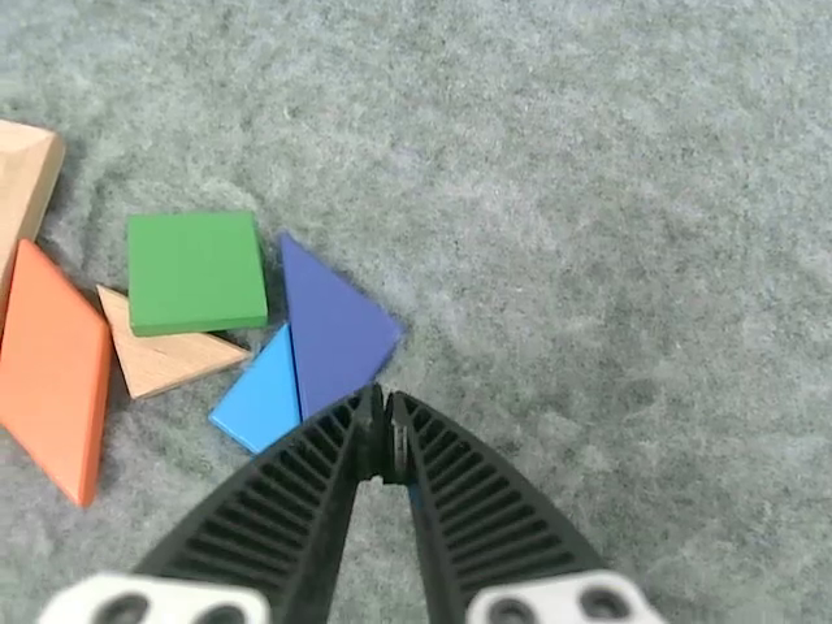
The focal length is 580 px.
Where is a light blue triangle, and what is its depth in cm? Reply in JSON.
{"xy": [261, 401], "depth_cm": 16.4}
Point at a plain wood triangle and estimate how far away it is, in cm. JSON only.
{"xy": [163, 362], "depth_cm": 16.2}
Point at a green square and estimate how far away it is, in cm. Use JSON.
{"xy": [196, 269], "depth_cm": 16.4}
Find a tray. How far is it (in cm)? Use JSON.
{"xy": [27, 168], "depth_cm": 16.6}
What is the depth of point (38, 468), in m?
0.156
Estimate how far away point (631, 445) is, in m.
0.187
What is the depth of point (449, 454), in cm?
10.8
